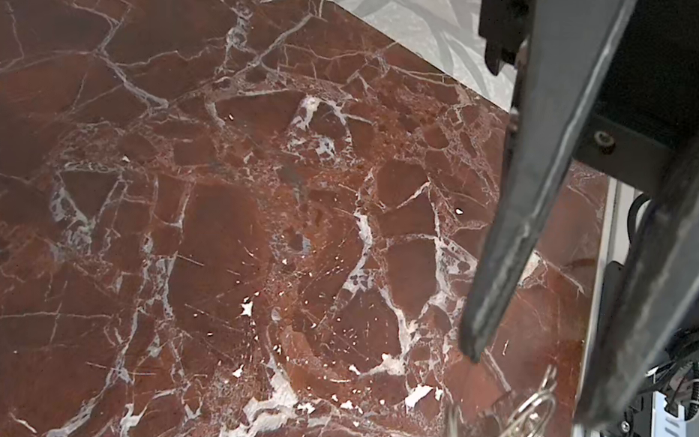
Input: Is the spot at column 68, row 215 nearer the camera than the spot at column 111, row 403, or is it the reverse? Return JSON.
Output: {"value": "spot at column 111, row 403"}
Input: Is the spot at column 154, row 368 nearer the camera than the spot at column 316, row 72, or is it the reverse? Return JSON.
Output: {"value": "spot at column 154, row 368"}
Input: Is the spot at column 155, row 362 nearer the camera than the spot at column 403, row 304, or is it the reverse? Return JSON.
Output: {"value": "spot at column 155, row 362"}
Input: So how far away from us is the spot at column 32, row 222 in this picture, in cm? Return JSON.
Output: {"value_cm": 44.5}
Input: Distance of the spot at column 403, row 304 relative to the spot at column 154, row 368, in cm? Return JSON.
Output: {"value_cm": 20.3}
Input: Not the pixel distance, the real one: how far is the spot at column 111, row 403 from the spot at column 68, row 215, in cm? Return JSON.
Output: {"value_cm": 14.8}
